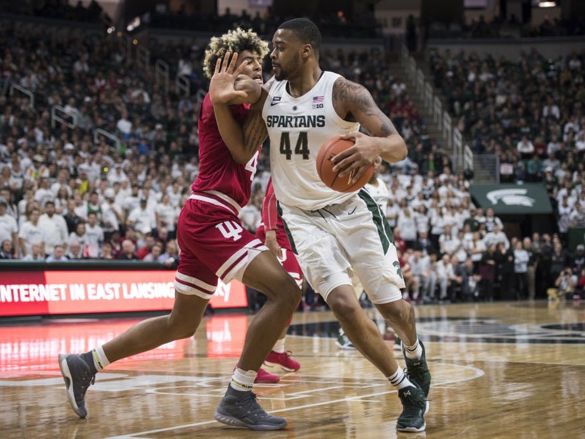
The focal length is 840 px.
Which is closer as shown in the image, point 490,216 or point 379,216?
point 379,216

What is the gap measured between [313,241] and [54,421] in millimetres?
1842

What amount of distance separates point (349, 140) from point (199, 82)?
23.6m

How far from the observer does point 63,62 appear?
80.0 ft

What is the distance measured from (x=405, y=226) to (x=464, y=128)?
9258 millimetres

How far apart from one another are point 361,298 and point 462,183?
722 centimetres

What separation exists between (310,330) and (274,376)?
5264 millimetres

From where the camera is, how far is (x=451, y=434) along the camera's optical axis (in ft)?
14.3

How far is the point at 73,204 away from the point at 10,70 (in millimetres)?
8007

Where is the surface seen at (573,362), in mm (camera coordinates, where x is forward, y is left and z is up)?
(7468, -2493, -1273)

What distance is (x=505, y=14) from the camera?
3836cm

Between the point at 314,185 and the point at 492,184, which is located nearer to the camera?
the point at 314,185

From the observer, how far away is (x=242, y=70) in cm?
525

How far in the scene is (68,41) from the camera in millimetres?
25538

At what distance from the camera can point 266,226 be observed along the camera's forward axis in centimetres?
727

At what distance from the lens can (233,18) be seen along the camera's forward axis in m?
32.4

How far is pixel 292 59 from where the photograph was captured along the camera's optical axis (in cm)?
505

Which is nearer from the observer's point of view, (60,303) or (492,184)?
(60,303)

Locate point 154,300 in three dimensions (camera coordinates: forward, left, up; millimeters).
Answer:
(14842, 2438, -1435)

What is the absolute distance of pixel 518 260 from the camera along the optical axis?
70.8 feet

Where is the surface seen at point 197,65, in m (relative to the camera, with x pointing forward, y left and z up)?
(28.42, 3.22, 5.22)

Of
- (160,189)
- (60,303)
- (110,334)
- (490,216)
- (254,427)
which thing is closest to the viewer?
(254,427)

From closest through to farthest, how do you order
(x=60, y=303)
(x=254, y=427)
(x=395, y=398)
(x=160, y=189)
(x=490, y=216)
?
(x=254, y=427), (x=395, y=398), (x=60, y=303), (x=160, y=189), (x=490, y=216)
